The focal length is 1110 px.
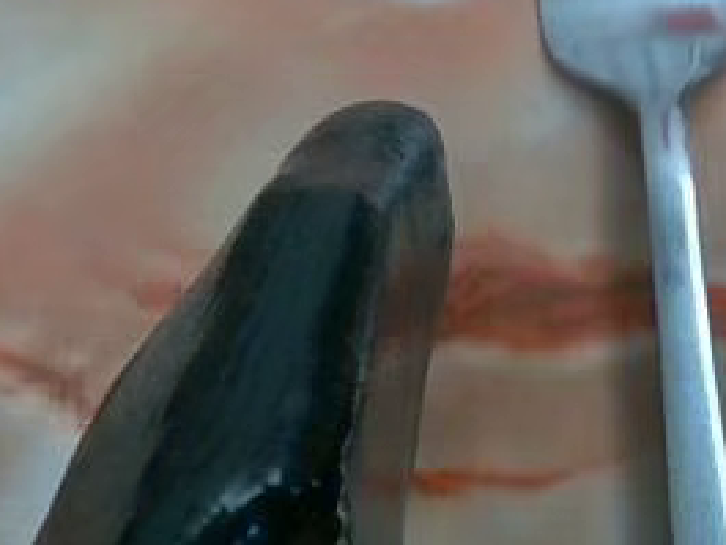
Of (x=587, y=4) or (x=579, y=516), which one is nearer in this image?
(x=579, y=516)

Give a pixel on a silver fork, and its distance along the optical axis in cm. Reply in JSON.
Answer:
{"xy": [656, 15], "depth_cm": 11.7}

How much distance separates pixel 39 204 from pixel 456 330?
0.174ft

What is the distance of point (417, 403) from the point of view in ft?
0.31

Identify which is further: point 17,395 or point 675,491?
point 17,395

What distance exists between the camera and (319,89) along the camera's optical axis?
0.13 m

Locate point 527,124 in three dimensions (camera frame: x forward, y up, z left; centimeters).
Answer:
(12.0, 1.6, -1.8)

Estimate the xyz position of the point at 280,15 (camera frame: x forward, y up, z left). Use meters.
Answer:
(0.136, 0.032, 0.010)

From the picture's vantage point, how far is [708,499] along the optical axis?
90 mm

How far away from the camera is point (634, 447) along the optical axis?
0.327 feet

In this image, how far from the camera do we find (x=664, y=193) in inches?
4.15

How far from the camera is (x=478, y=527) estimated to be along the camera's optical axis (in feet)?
0.33

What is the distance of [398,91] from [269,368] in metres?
0.07

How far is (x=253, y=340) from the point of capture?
0.07 meters

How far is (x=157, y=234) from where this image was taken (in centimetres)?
12.5

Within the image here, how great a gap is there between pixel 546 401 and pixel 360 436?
0.04m

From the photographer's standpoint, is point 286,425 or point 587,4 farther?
point 587,4

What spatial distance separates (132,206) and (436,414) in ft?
0.15
